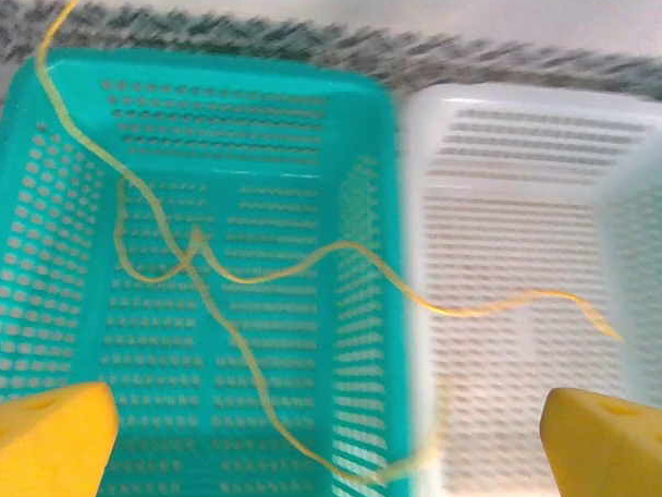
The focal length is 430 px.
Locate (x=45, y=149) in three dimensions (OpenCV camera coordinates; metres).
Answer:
(-0.198, -0.068, 0.291)

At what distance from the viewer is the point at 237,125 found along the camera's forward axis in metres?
0.348

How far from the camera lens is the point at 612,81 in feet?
1.288

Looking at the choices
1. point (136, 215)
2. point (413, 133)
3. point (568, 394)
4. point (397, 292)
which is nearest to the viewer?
point (568, 394)

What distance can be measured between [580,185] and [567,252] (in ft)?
0.223

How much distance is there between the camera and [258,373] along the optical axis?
338 millimetres

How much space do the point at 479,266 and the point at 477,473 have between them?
0.172m

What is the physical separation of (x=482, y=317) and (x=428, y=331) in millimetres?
130

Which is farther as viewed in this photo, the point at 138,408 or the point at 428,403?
the point at 138,408

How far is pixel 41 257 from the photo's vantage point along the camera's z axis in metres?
0.287

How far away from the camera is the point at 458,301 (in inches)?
14.91

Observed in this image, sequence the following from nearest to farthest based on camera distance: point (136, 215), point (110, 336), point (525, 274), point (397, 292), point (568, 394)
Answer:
point (568, 394), point (397, 292), point (110, 336), point (136, 215), point (525, 274)

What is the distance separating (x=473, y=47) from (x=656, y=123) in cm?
16.2

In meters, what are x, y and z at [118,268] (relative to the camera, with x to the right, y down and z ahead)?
(-0.175, 0.017, 0.349)

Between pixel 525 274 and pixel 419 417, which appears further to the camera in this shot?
pixel 525 274

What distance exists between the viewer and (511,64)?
0.372 meters

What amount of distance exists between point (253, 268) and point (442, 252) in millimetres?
170

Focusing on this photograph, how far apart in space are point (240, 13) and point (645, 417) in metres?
0.342

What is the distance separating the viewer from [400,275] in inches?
10.76

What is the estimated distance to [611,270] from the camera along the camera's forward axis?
403 millimetres

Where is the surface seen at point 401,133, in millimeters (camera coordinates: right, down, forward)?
(51, -83, 311)

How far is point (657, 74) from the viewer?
385 millimetres

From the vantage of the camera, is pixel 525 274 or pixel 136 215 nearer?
pixel 136 215
